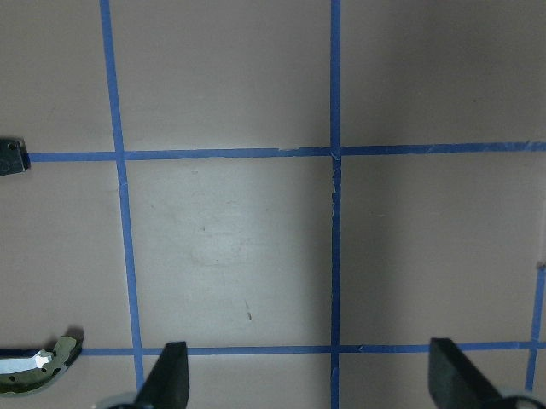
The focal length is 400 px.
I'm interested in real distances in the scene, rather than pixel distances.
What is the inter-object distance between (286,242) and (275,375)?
17.1cm

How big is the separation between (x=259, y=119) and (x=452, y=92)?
0.21 meters

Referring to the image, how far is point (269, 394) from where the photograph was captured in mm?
495

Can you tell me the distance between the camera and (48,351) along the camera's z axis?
1.537 feet

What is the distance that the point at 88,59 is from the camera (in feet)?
1.38

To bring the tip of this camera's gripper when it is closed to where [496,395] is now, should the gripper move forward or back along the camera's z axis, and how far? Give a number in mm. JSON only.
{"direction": "back", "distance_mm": 49}

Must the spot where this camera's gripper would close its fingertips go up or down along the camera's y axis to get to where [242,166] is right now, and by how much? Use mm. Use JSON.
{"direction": "up", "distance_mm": 102}

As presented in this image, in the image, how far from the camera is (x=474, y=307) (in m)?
0.47

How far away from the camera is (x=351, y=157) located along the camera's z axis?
0.44 meters

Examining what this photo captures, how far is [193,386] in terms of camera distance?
0.49 meters

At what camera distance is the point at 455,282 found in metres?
0.47

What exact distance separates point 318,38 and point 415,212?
8.58 inches

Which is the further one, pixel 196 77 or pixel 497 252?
pixel 497 252

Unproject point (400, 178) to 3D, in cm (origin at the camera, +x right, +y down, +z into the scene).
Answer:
(14.0, -3.1, 44.2)

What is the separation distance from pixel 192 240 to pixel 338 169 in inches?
7.31

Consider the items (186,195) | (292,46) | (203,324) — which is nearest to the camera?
(292,46)

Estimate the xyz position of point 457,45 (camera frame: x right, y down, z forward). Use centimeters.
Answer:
(19.2, -16.9, 41.5)

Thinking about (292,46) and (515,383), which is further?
(515,383)

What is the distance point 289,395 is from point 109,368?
22.6 cm

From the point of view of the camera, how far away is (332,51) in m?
0.42

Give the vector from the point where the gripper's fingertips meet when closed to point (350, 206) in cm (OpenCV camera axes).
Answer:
(7.3, -5.7, 28.9)

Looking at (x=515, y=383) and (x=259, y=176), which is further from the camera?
(x=515, y=383)

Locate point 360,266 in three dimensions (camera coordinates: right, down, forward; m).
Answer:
(0.100, 0.070, 0.462)

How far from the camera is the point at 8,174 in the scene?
434mm

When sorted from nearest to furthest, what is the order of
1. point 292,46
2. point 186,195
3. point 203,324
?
point 292,46 < point 186,195 < point 203,324

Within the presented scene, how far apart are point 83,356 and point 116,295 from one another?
3.72 inches

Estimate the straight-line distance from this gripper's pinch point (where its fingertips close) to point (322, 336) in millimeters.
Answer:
338
